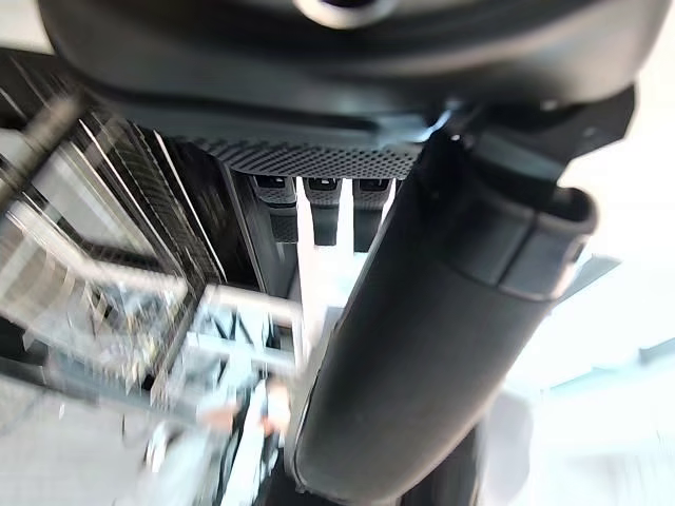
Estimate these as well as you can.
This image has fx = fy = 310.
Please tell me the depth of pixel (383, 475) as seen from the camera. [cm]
About 7.0 cm from the camera.
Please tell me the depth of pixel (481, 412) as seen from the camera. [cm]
About 6.3 cm from the camera.
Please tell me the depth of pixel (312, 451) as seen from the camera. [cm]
About 7.6 cm from the camera.
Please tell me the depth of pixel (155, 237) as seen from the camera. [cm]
About 69.1 cm from the camera.
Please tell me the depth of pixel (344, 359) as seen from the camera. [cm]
About 6.1 cm from the camera.
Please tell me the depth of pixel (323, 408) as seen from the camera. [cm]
About 6.8 cm from the camera.
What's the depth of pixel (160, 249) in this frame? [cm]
Close to 73.0 cm.
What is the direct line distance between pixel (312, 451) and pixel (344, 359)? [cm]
About 3.2 cm, straight-line.
